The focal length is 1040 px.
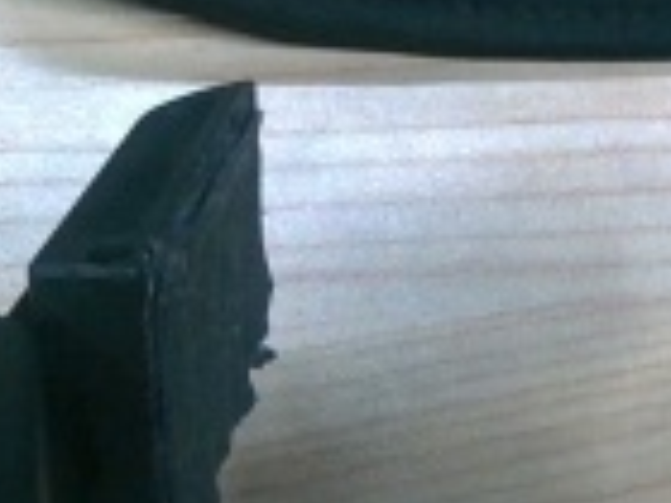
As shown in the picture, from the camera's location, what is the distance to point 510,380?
12.8 cm

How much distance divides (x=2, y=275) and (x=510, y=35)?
7.2 cm

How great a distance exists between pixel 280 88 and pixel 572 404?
0.184 ft

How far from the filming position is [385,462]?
125 mm

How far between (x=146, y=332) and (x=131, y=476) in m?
0.011

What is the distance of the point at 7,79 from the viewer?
141 mm

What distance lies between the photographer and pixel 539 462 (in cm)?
12.5

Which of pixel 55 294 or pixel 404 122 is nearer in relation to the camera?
pixel 55 294

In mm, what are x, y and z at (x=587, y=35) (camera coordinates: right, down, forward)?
(34, -29, 138)

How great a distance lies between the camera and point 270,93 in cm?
14.0

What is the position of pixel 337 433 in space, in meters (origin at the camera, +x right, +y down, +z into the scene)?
(0.001, 0.021, 0.126)

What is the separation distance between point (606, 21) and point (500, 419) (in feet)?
0.181

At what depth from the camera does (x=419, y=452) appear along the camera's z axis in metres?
0.126

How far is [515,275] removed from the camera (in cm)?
13.2

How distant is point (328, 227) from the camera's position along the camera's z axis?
5.28 inches

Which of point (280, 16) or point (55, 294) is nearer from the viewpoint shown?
point (55, 294)

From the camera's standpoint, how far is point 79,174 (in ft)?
0.448

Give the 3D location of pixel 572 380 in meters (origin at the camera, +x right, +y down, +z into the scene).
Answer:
(0.029, 0.016, 0.128)

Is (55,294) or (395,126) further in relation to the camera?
(395,126)

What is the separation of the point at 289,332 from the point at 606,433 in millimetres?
40
